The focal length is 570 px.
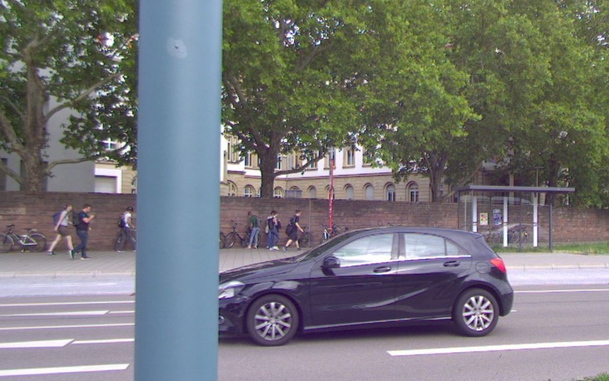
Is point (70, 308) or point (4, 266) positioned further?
point (4, 266)

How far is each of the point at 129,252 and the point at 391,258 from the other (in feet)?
17.6

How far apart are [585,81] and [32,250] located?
27.0 metres

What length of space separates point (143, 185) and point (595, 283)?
13595mm

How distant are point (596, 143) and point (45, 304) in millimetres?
27262

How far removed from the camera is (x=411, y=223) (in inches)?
1192

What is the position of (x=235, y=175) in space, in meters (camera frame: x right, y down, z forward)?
(-7.02, -1.53, 61.46)

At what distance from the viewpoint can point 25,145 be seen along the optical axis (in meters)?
23.6

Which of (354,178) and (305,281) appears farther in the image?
(354,178)

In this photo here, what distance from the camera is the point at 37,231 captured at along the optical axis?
74.4 feet

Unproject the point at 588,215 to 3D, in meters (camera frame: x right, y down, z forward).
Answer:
(20.97, 1.73, 40.15)

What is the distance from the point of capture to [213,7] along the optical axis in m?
2.44

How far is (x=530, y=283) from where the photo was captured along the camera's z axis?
297 inches

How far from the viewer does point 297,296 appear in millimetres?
7310

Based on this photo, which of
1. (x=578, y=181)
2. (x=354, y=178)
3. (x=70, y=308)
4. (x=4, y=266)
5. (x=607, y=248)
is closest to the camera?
(x=70, y=308)

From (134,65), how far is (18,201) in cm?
2282

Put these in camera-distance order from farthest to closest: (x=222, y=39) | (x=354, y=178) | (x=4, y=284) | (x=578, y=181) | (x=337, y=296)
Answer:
(x=354, y=178) > (x=578, y=181) > (x=4, y=284) > (x=337, y=296) > (x=222, y=39)

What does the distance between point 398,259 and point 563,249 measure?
17227 mm

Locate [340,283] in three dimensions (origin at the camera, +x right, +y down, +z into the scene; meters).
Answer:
(0.47, 1.13, 7.21)

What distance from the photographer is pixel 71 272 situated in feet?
54.6

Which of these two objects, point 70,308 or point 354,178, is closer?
point 70,308

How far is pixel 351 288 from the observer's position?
7343 mm

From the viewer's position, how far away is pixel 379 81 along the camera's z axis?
2233cm
